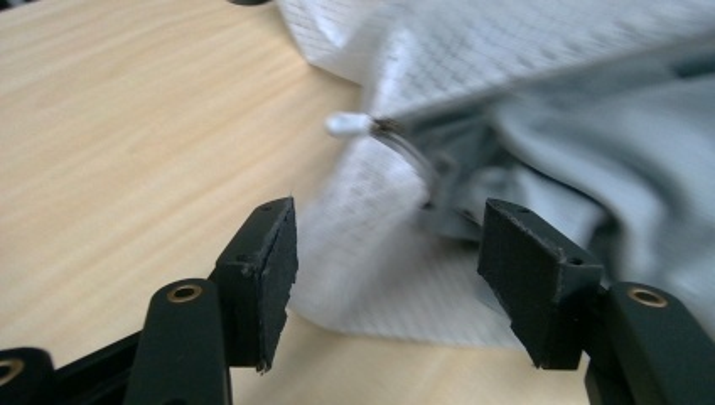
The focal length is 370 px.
- the depth at the surface at 570,152? (Unit: millimeters)
- 122 millimeters
- What's the z-distance of the surface at 157,41 from the camera? (Unit: millimeters)
- 262 millimeters
- If I'm looking through this camera, how far away is the surface at 294,26? (Unit: millimeters)
- 271 millimeters
- Which of these is closer to the viewer: the surface at 339,17 or the surface at 304,149?
- the surface at 304,149
- Which is the closer of the two, the surface at 85,167 or the surface at 562,388?
- the surface at 562,388
- Measure the surface at 85,167 to the surface at 304,149, straight line. (Unit: millimeters)
- 120 millimeters
